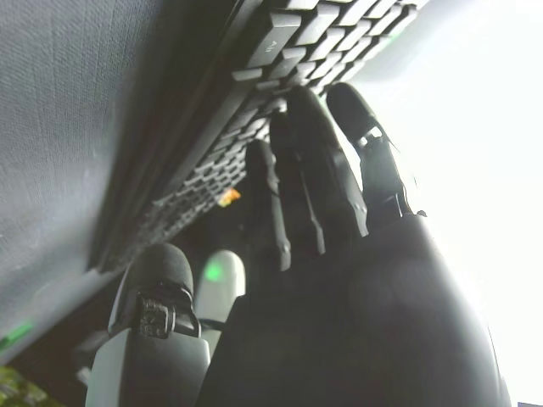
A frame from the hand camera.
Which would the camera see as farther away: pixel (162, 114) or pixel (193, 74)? Pixel (162, 114) is further away.
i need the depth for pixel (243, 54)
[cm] Somewhere near 9.0 centimeters.
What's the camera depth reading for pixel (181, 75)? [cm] 9.7 centimeters from the camera.
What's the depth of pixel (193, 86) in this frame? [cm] Somewhere near 9.7 centimeters.
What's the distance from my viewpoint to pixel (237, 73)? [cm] Approximately 9.7 centimeters.
